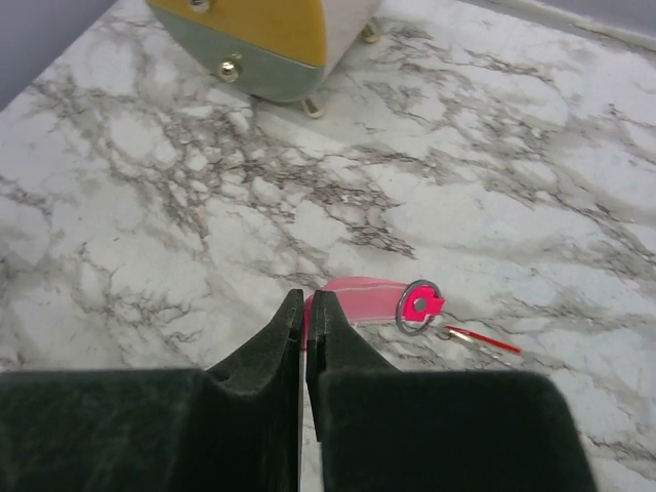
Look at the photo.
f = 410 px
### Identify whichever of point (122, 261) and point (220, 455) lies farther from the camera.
point (122, 261)

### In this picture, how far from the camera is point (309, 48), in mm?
333 millimeters

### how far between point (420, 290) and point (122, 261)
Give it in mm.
330 millimeters

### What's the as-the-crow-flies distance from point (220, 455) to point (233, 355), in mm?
51 millimeters

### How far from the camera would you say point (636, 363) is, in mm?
315 millimeters

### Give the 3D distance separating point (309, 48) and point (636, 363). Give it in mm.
365 millimeters

